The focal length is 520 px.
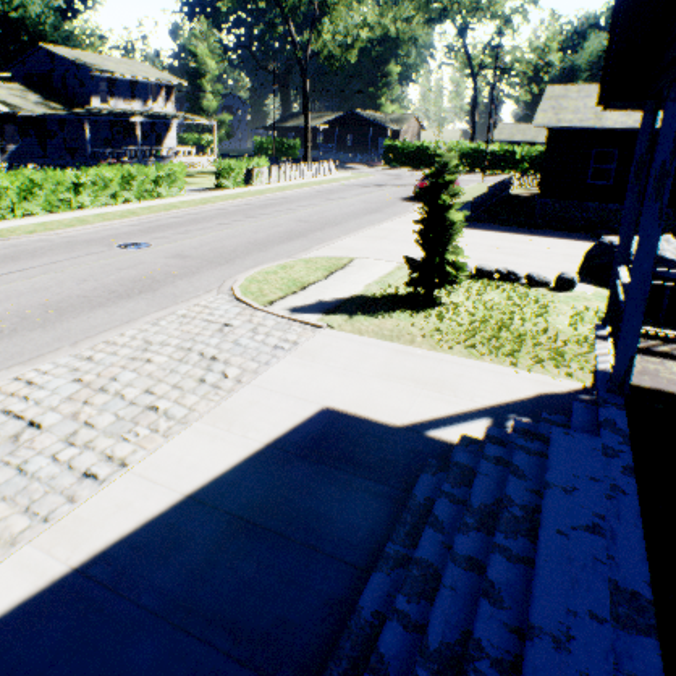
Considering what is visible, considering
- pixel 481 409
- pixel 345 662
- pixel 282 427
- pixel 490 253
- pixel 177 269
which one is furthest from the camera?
pixel 490 253

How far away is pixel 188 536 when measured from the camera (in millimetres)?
5399

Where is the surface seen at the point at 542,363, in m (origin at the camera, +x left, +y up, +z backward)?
(-3.70, -0.39, -9.67)

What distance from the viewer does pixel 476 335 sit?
10772 millimetres

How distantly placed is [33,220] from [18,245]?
4271 mm

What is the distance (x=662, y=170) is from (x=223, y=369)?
6.68 metres

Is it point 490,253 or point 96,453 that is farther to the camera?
point 490,253

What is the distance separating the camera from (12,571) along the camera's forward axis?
16.0ft

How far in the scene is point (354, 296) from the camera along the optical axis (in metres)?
12.5

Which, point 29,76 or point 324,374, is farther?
point 29,76

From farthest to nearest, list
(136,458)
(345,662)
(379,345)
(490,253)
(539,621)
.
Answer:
(490,253), (379,345), (136,458), (345,662), (539,621)

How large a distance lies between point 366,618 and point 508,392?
5.09 metres

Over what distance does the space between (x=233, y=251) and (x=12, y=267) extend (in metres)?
6.30

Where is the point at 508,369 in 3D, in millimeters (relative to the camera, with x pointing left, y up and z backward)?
(-2985, -493, -9344)

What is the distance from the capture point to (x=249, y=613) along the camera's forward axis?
4.66 meters

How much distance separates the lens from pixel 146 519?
219 inches

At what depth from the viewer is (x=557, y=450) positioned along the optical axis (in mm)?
5140

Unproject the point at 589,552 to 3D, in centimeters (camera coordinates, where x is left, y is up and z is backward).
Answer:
(-178, -149, -399)

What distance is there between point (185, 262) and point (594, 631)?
1377 centimetres

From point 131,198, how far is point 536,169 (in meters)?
43.9

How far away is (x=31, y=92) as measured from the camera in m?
39.0

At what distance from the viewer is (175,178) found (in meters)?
27.8

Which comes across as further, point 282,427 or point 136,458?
point 282,427
